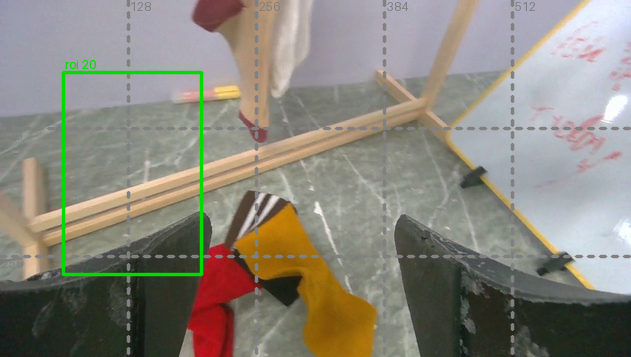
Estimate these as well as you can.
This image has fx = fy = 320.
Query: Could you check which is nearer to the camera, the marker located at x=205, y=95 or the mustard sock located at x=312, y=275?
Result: The mustard sock.
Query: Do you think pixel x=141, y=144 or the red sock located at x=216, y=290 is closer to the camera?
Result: The red sock located at x=216, y=290.
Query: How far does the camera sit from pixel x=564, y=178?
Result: 407 mm.
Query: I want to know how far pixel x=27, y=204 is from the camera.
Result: 378 mm.
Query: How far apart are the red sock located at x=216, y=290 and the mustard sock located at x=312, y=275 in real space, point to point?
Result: 101 mm.
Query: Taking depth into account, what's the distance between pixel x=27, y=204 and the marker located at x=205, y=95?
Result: 299 mm.
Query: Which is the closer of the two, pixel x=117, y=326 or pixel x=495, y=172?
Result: Pixel x=117, y=326.
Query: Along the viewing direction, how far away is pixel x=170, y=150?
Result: 489 mm.
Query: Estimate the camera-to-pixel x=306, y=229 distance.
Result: 418 mm.
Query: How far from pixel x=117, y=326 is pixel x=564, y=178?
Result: 495 mm.
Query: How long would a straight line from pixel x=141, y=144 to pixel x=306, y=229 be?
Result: 291 mm.
